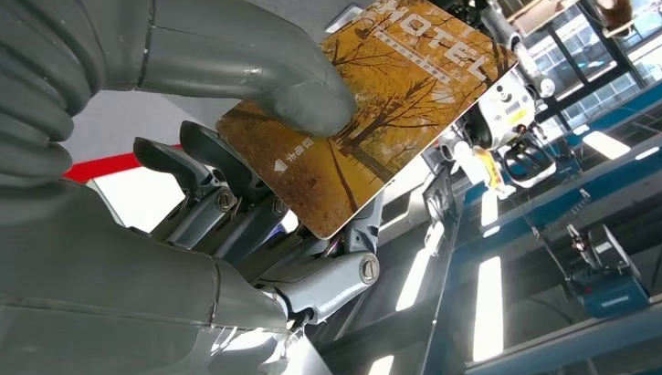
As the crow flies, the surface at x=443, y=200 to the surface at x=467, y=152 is 3.54 m.
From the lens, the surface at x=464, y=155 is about 1.94 m away.
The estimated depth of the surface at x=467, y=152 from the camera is 1.94 m.
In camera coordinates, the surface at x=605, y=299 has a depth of 1.82 m.
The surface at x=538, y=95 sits 2.01 m from the camera.
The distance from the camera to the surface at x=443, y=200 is 5.36 m.
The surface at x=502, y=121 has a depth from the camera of 1.87 m.
